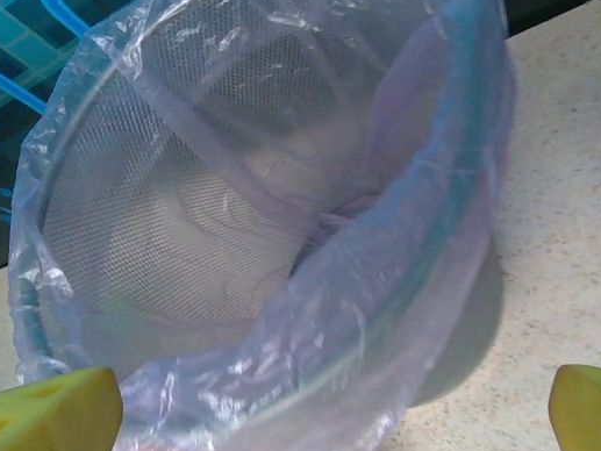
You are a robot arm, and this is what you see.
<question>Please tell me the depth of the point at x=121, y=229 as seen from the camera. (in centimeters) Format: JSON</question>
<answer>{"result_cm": 32.0}</answer>
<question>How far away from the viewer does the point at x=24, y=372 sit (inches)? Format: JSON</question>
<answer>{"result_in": 8.7}</answer>
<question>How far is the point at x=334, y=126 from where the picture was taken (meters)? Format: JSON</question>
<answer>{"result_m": 0.382}</answer>
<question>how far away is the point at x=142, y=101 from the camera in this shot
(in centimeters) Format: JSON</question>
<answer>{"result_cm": 31.5}</answer>
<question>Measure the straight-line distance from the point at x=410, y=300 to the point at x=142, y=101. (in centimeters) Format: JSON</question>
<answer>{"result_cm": 25.1}</answer>
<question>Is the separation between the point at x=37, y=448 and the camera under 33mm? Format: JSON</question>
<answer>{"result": false}</answer>
